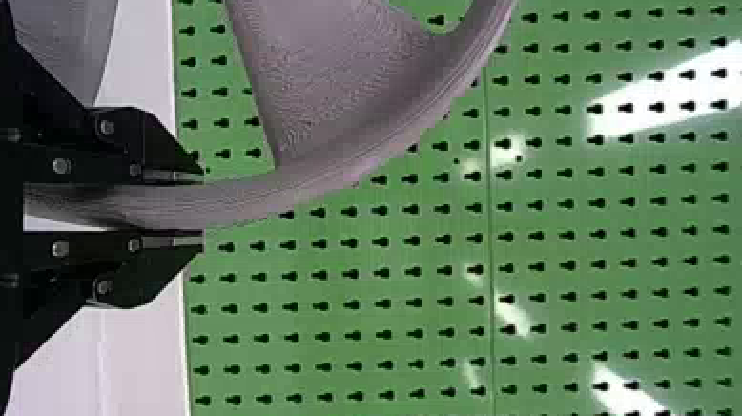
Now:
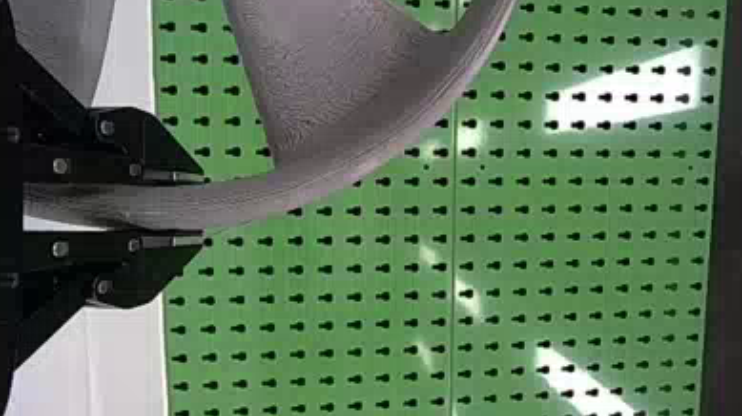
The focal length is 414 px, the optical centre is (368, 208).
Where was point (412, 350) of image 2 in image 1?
[449, 363]
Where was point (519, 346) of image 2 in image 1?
[571, 359]
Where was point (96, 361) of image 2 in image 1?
[107, 367]
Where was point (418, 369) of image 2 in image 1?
[456, 385]
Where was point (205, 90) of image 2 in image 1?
[224, 92]
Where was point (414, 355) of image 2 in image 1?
[451, 370]
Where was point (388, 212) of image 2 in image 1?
[416, 215]
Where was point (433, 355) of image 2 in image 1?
[473, 370]
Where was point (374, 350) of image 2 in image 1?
[407, 363]
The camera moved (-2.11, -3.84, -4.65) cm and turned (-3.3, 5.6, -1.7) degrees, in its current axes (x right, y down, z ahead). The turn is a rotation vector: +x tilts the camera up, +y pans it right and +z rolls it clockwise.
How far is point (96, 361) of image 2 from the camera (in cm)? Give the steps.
Same point in image 1: (107, 367)
Lens distortion: small
Corrected for the turn = (107, 367) rotated by (3.3, -5.6, 1.7) degrees = (48, 342)
Disparity in x = 48 - 96 = -48 px
Pixels from centre = 48 - 368 = -320 px
Depth = (focal length * move right - pixels from centre * move ahead) / disparity = (414 * (-2.11) - (-320) * (-4.65)) / (-48) = (-873.54 - 1488) / (-48) = -2361.54 / (-48) = 49.2 cm
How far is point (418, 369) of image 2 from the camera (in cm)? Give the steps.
Same point in image 1: (456, 385)
Lens distortion: small
Corrected for the turn = (456, 385) rotated by (3.3, -5.6, 1.7) degrees = (408, 357)
Disparity in y = 357 - 369 = -12 px
Pixels from centre = 357 - 208 = 149 px
Depth = (focal length * move down - pixels from centre * move ahead) / disparity = (414 * (-3.84) - 149 * (-4.65)) / (-12) = (-1589.76 - (-692.85)) / (-12) = -896.91 / (-12) = 74.7 cm
